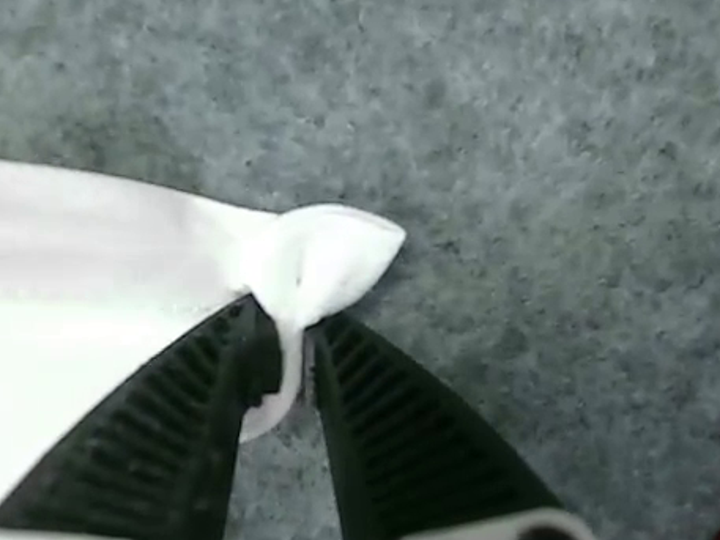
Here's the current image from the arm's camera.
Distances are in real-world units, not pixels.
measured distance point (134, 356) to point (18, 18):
58 millimetres
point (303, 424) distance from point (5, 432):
52 millimetres
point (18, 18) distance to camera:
107 millimetres
